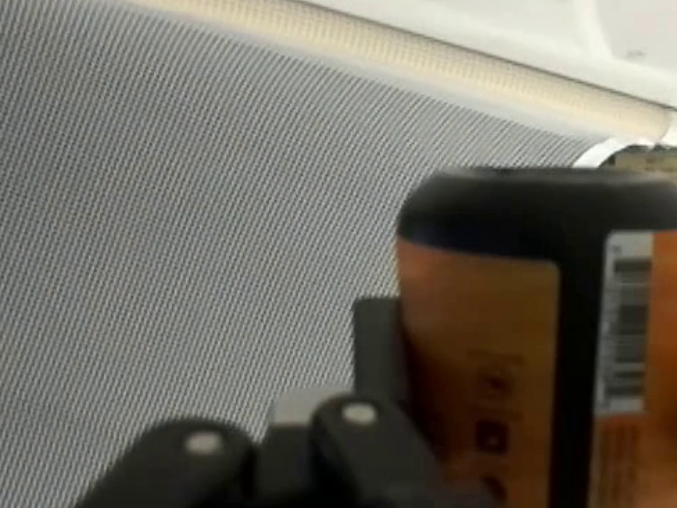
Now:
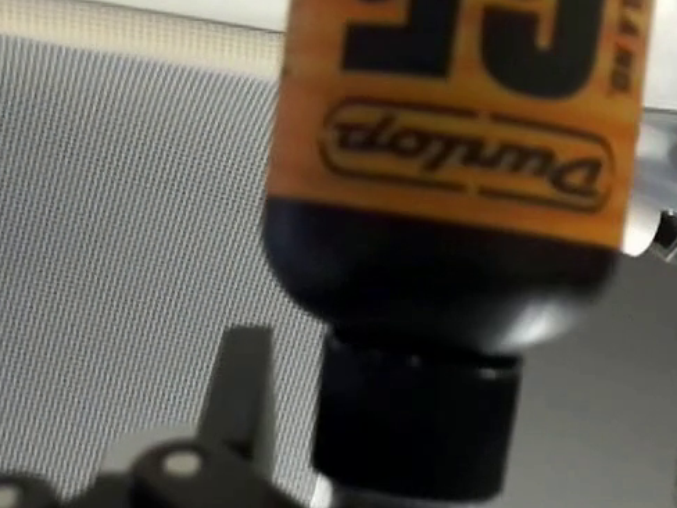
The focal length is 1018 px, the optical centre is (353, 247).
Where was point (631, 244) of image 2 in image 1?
out of view
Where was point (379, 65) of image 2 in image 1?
moved
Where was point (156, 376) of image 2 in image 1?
[269, 360]
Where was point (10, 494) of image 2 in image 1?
on the gripper
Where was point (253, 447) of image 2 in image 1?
on the gripper
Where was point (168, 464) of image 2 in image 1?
on the gripper
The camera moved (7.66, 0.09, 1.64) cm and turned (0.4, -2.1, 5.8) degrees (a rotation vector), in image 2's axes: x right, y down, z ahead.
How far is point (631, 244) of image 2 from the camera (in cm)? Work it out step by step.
Match in image 1: out of view, so can't triangulate
Depth ≈ 51.0 cm
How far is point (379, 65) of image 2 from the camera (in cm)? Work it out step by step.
Match in image 1: it moved, so can't triangulate
Depth ≈ 11.7 cm
